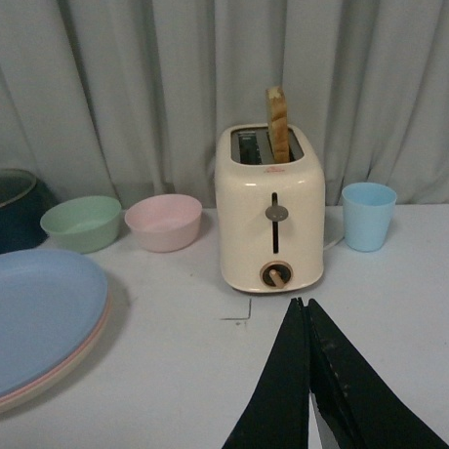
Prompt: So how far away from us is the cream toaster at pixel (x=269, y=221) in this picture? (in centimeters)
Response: Approximately 42.8 cm.

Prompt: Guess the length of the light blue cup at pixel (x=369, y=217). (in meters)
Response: 0.105 m or so.

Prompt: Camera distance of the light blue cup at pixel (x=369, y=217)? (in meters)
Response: I'd say 0.535 m.

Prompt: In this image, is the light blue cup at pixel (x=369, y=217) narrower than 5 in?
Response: Yep.

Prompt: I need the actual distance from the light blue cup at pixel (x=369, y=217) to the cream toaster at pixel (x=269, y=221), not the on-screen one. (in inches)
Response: Roughly 7.0 in in a straight line.

